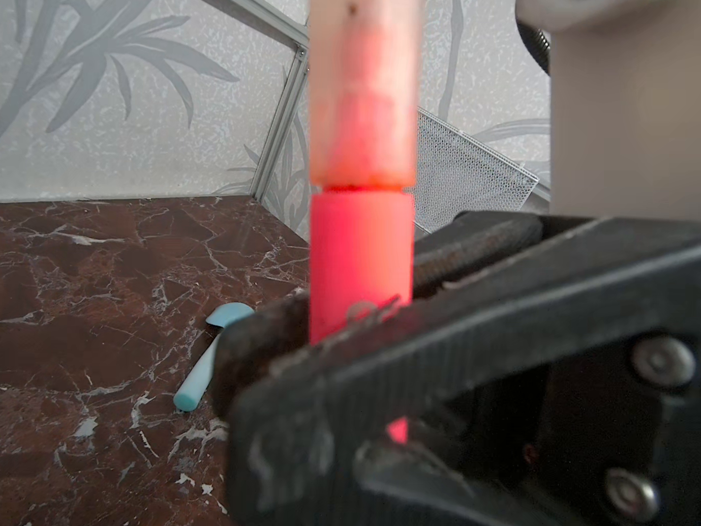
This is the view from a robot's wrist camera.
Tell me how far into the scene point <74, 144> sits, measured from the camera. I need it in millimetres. 569 millimetres
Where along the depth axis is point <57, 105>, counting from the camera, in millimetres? 526 millimetres
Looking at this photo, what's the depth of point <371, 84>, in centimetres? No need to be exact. 4 centimetres
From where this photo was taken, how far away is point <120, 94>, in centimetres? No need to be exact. 59 centimetres
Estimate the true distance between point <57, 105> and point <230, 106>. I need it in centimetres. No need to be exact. 32 centimetres
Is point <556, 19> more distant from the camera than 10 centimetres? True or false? false
